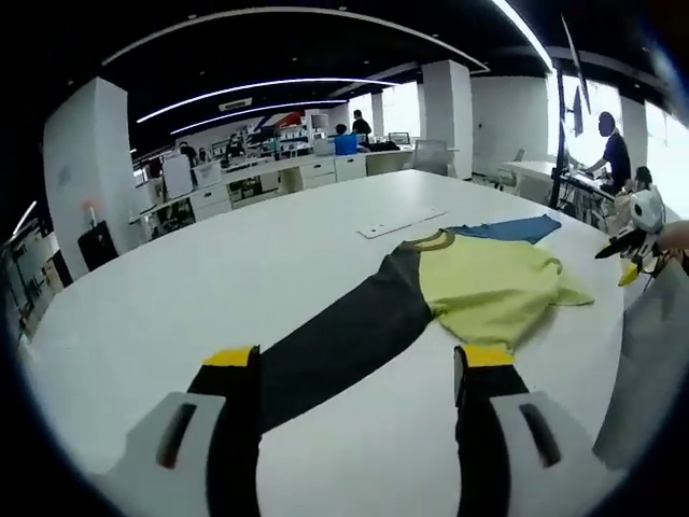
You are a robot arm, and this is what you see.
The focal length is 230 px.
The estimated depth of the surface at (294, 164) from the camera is 2.333 metres.
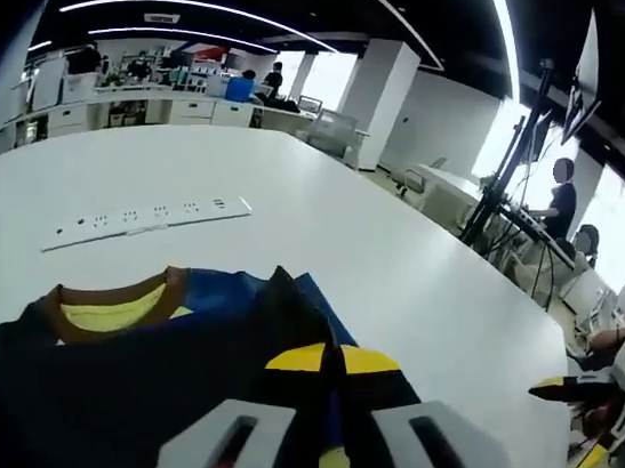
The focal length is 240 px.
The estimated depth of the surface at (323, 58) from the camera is 5.056 metres.
